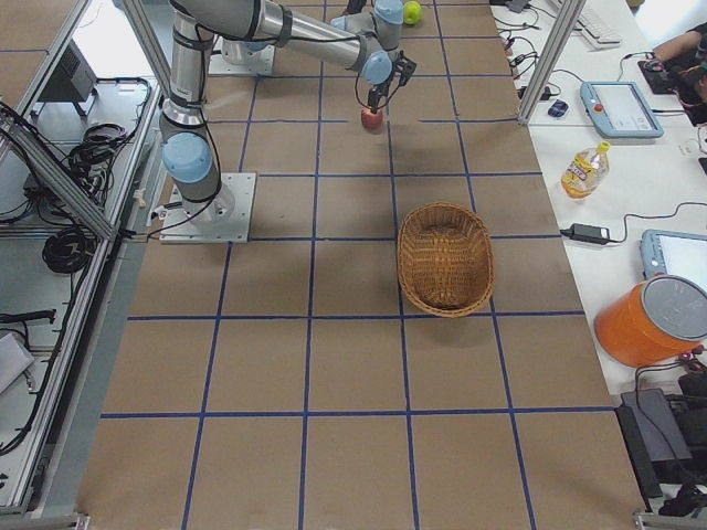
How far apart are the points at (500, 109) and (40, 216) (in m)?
2.17
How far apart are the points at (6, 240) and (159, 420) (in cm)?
164.9
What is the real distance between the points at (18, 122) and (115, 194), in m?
0.67
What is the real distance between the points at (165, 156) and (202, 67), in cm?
23.3
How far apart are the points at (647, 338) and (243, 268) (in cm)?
101.5
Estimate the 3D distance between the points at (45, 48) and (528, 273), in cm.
194.6
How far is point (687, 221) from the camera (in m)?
1.29
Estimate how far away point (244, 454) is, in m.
0.91
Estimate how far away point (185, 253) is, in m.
1.16
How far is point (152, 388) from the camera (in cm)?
97.7
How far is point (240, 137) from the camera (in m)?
1.38
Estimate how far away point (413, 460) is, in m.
0.89
